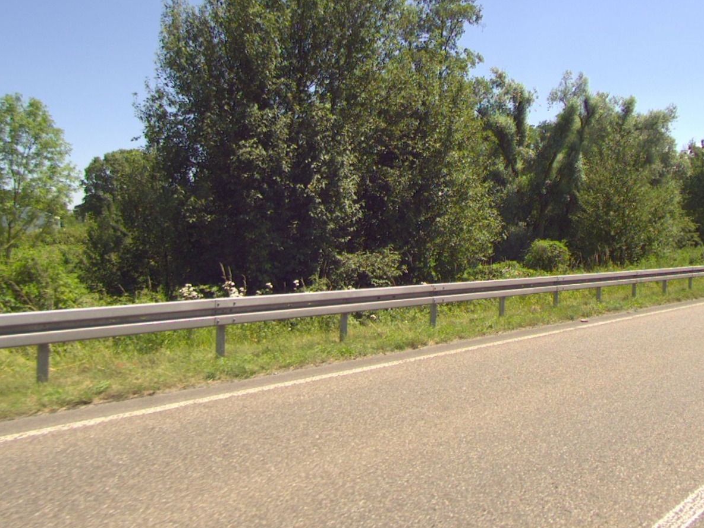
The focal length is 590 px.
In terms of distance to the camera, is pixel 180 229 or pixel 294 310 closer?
pixel 294 310

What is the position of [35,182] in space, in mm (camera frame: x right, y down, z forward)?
(-15737, -3848, 28211)

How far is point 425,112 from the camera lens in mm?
14563

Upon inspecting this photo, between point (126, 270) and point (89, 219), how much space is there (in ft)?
5.45

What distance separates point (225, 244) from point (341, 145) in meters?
3.06

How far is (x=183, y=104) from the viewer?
471 inches

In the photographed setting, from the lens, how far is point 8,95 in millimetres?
28576

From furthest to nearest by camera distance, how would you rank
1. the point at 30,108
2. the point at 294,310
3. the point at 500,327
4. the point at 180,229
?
the point at 30,108 → the point at 180,229 → the point at 500,327 → the point at 294,310

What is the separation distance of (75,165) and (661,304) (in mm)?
28161

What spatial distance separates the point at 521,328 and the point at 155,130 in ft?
28.9

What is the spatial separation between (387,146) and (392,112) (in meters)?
1.47

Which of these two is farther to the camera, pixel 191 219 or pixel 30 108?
pixel 30 108

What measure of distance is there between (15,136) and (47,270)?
24.8 meters

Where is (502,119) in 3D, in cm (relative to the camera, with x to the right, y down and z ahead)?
(1255, -1170, 4988)

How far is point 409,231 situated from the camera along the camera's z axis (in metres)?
13.7

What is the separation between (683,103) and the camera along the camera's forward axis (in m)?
52.8

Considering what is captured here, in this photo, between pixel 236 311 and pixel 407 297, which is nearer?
pixel 236 311

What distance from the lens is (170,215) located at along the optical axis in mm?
11516

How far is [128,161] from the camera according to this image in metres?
13.7

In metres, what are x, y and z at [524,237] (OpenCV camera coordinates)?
(15.19, -2.32, 53.53)

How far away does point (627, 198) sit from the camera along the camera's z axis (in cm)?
2882

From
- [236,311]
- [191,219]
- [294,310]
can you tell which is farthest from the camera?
[191,219]

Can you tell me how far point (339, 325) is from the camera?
1037 cm
